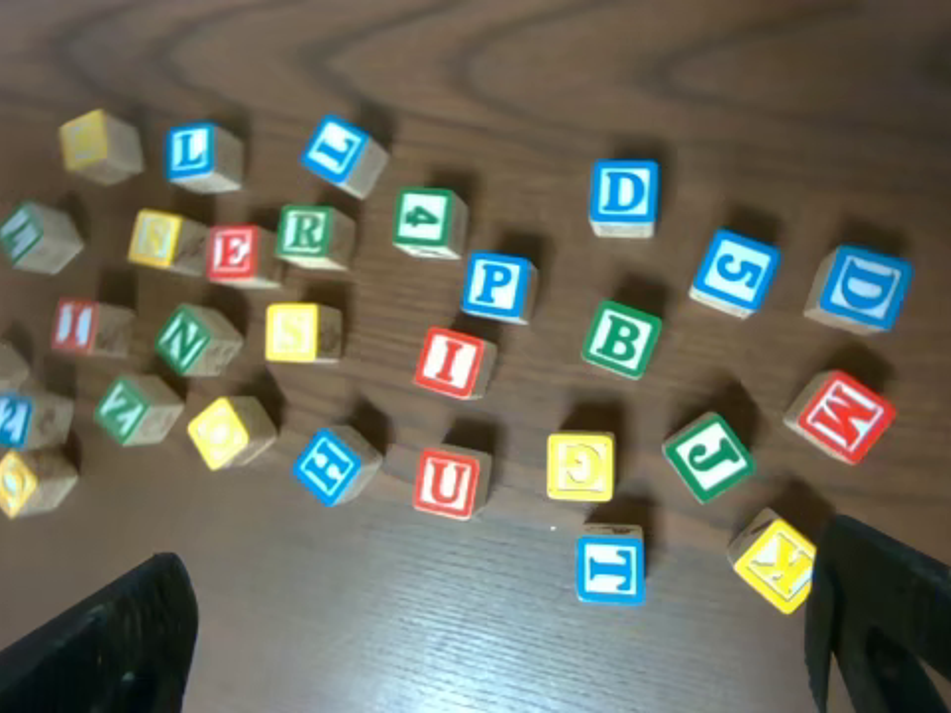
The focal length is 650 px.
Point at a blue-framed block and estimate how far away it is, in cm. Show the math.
Location: (631, 547)
Edges: (611, 537), (611, 603)
Size in pixels = 603 - 537 = 66 px
Physical size ≈ 3.0 cm
Distance = focal length · physical size / size in pixels = 650 · 3.0 / 66 = 29.5 cm
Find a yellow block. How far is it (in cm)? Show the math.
Location: (581, 452)
Edges: (580, 432), (580, 500)
Size in pixels = 500 - 432 = 68 px
Physical size ≈ 3.2 cm
Distance = focal length · physical size / size in pixels = 650 · 3.2 / 68 = 30.6 cm
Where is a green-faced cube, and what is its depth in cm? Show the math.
Location: (706, 452)
Edges: (685, 426), (731, 486)
Size in pixels = √((731 - 685)² + (486 - 426)²) = 76 px
Physical size ≈ 3.3 cm
Distance = focal length · physical size / size in pixels = 650 · 3.3 / 76 = 28.2 cm
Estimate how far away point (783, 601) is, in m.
0.277
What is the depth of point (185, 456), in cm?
39.1
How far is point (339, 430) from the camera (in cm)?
34.5
